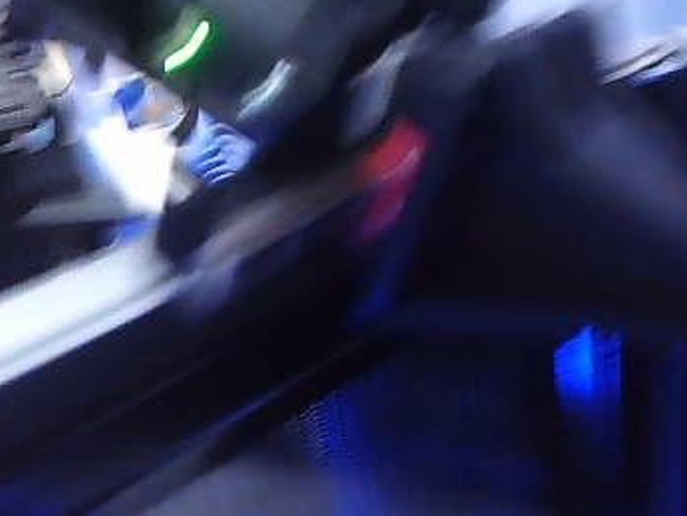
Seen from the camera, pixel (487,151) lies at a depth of 19 cm.
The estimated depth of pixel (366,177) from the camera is 17 cm.
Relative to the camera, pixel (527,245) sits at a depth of 19 cm.
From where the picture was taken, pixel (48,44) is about 23 cm away.
